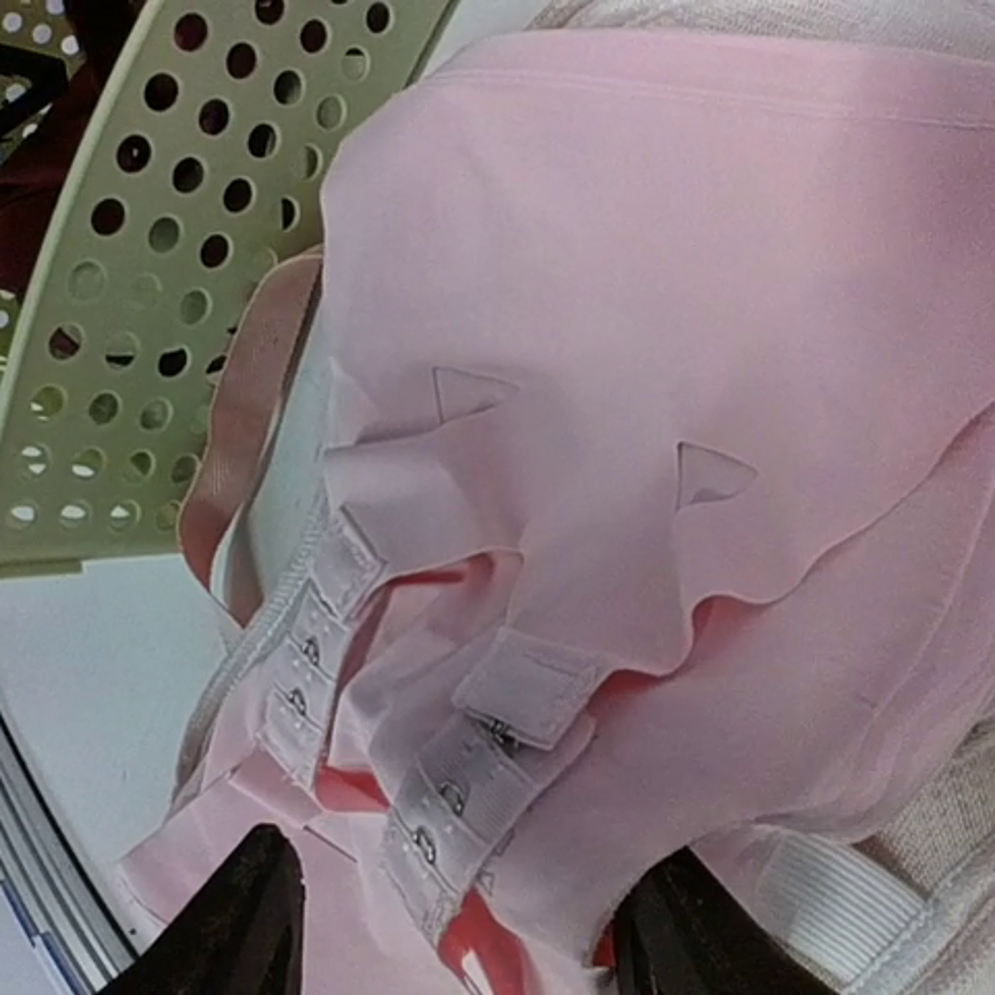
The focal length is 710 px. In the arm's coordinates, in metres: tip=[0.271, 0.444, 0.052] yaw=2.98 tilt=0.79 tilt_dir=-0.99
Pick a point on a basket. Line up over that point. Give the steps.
Basket: pixel (231, 102)
Going straight down, the gripper lands at: (458, 855)
Error right in the image ≈ -0.060 m
Error up in the image ≈ 0.147 m
Image right, in the arm's axes = (cos(yaw), sin(yaw)) = (cos(2.98), sin(2.98)) = (-0.987, 0.161)
Image up, in the arm's axes = (-sin(yaw), cos(yaw)) = (-0.161, -0.987)
Move = error right × image right + error up × image up = -0.060 × (-0.987, 0.161) + 0.147 × (-0.161, -0.987) = (0.036, -0.155) m
Target = tip + move = (0.271, 0.444) + (0.036, -0.155) = (0.307, 0.289) m
Distance to move = √(0.036² + (-0.155)²) = 0.159 m
Already lined up (within 0.02 m)? 0.159 ≥ 0.02, so no
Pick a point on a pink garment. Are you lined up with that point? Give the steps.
Pink garment: pixel (728, 336)
Going straight down, the gripper lands at: (458, 855)
Error right in the image ≈ 0.033 m
Error up in the image ≈ 0.079 m
Image right, in the arm's axes = (cos(yaw), sin(yaw)) = (cos(2.98), sin(2.98)) = (-0.987, 0.161)
Image up, in the arm's axes = (-sin(yaw), cos(yaw)) = (-0.161, -0.987)
Move = error right × image right + error up × image up = 0.033 × (-0.987, 0.161) + 0.079 × (-0.161, -0.987) = (-0.045, -0.073) m
Target = tip + move = (0.271, 0.444) + (-0.045, -0.073) = (0.226, 0.371) m
Distance to move = √((-0.045)² + (-0.073)²) = 0.086 m
Lined up (within 0.02 m)? 0.086 ≥ 0.02, so no
